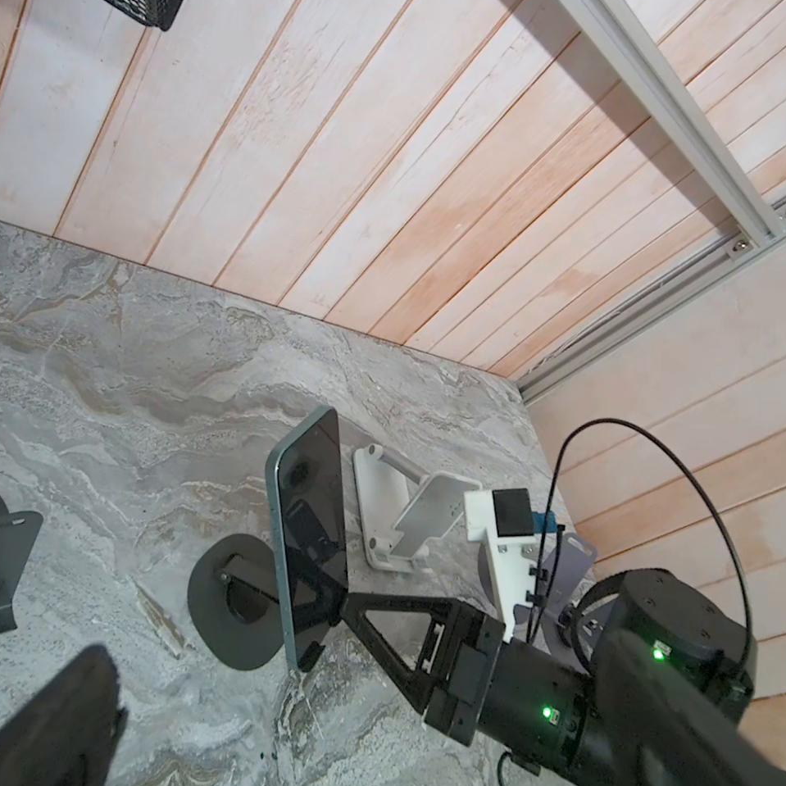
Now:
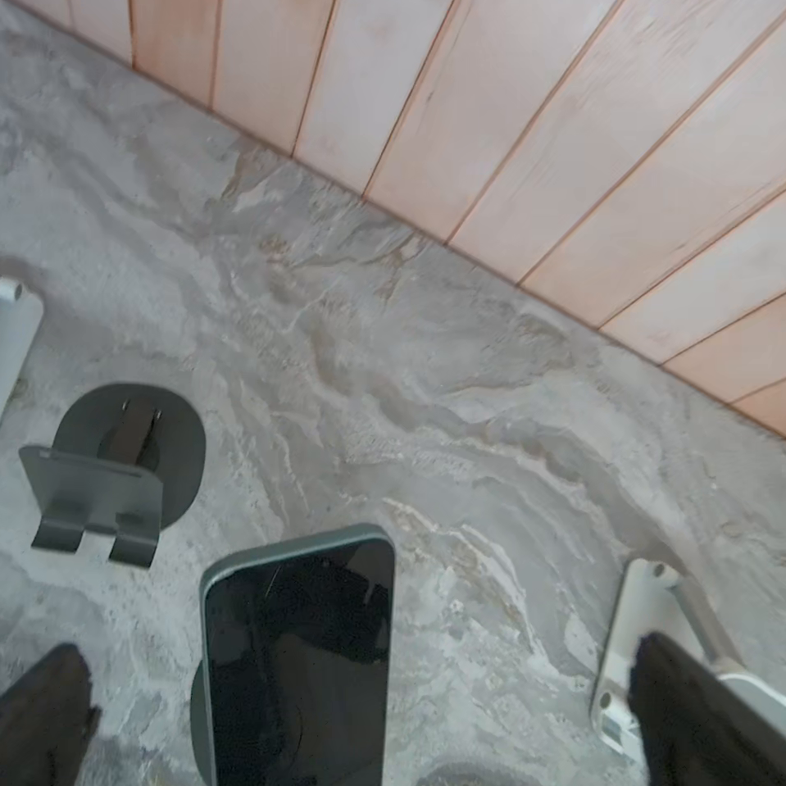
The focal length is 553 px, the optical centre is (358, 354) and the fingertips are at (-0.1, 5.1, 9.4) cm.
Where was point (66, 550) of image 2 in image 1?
out of view
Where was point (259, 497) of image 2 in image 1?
[79, 528]
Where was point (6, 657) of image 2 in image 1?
out of view
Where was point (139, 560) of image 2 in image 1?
[4, 626]
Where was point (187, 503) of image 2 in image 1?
[27, 556]
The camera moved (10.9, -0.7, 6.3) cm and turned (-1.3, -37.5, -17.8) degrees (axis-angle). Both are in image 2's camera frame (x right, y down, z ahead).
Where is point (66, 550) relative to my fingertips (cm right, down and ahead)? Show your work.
Match in image 1: out of view, so can't triangulate
Depth by eye ≈ 27.6 cm
Right of the camera ≈ -14.5 cm
Down from the camera ≈ 9.1 cm
From the fingertips = (right, down, depth) - fingertips = (-14.5, 9.1, 27.6) - (-0.1, 5.1, 9.4) = (-14.4, 4.0, 18.2) cm
If I closed now, would that point be between the fingertips? no
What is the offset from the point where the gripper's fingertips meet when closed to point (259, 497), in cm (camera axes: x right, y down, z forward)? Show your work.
Match in image 1: (79, 528)
Lens distortion: small
Without the rotation = (79, 528) rotated by (1.3, 37.5, 17.8) degrees = (425, 466)
Disparity in x = 425 - 259 = 166 px
Pixels from centre = 425 - 358 = 67 px
Depth = (focal length × move right - pixels from centre × move ahead) / disparity = (553 × 10.9 - 67 × 6.3) / 166 = (6027.7 - 422.1) / 166 = 5605.6 / 166 = 33.8 cm
Right of the camera ≈ -6.0 cm
Down from the camera ≈ 8.1 cm
From the fingertips = (right, down, depth) - fingertips = (-6.0, 8.1, 33.8) - (-0.1, 5.1, 9.4) = (-5.9, 3.0, 24.4) cm
If I closed now, would that point be between the fingertips? no
